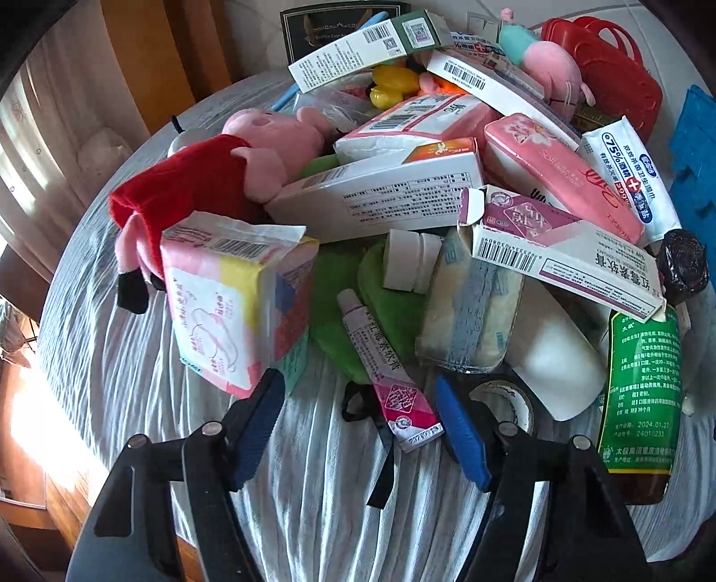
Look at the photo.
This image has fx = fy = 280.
depth at the spot at (458, 140) (cm) = 11
farther from camera (the spot at (257, 233) vs the spot at (394, 459)) = spot at (394, 459)
the spot at (458, 140) / the spot at (394, 459) distance (cm) = 17
camera-to-spot at (556, 388) distance (cm) = 11
farther from camera (the spot at (337, 105) vs the spot at (196, 193)) = spot at (337, 105)
